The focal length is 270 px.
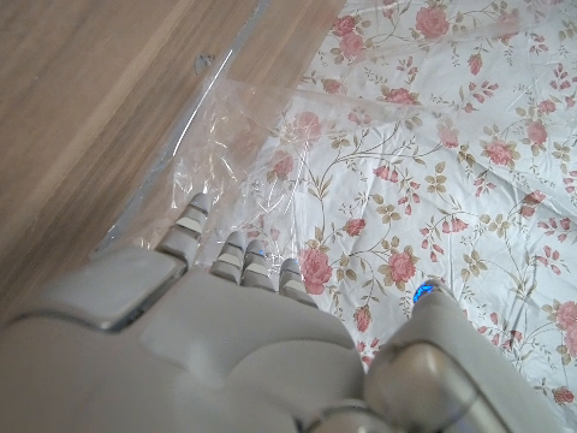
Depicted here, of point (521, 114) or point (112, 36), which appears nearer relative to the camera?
point (112, 36)

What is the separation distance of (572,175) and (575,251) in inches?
6.13

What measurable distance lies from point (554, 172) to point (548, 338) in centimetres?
32.6

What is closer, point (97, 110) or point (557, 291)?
point (97, 110)

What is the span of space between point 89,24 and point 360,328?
1.741 feet

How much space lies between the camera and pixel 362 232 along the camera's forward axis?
550 mm

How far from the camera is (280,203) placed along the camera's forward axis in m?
0.542

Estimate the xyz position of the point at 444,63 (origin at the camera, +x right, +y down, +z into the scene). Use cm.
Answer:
(35.0, -31.7, 60.9)

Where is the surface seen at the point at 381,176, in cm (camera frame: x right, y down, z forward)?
(19.9, -7.9, 57.2)

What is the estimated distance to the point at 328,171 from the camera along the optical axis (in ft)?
1.841

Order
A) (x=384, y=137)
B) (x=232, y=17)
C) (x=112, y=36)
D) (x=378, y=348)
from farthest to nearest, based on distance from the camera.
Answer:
(x=384, y=137), (x=378, y=348), (x=232, y=17), (x=112, y=36)

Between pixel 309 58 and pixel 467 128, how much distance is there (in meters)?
0.369

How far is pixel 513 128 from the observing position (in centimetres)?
59.6

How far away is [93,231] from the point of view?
0.203 metres

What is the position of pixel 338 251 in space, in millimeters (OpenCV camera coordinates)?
(102, 68, 542)

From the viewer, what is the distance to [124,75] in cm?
16.6

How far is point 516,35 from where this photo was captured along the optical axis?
2.063 feet

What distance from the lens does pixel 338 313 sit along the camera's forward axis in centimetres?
51.8

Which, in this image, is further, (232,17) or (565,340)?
(565,340)

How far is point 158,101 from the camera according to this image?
0.667ft

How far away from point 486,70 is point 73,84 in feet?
2.529

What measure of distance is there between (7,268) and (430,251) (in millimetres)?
602

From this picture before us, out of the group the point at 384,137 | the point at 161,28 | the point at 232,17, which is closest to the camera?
the point at 161,28
